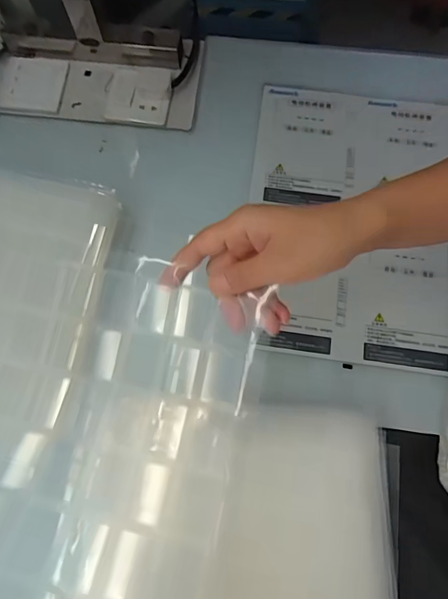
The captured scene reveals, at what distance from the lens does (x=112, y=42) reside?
57.8cm

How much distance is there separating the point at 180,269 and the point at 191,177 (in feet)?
1.00

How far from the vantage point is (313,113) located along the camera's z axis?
1.827 ft

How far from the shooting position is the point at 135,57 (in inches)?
23.65

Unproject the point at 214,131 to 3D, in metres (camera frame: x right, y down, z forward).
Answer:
(-0.013, -0.236, 0.574)

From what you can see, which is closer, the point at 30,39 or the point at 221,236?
the point at 221,236

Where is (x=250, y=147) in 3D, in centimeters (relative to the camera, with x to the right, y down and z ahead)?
(3.8, -21.7, 58.1)

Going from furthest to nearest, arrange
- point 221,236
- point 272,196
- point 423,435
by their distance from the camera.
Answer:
point 272,196
point 423,435
point 221,236

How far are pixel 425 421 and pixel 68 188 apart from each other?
47.7 centimetres

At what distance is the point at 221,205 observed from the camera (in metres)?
0.60

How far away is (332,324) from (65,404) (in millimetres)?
305

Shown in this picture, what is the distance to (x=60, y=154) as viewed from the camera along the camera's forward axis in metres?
0.56

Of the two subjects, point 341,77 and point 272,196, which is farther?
point 341,77

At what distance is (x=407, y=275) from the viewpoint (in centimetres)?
50.4

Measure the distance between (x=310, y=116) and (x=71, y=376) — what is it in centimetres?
45.6

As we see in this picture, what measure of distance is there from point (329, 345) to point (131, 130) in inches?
15.25

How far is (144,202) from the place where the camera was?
59.8cm

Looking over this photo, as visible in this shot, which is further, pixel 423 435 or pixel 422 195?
pixel 423 435

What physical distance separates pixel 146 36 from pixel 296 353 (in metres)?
0.49

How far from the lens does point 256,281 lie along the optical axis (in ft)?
0.95

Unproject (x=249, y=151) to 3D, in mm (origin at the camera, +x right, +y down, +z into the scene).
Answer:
(36, -210, 579)

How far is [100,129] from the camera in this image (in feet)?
1.85

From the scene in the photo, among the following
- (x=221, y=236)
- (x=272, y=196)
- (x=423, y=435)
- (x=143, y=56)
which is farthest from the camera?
(x=143, y=56)
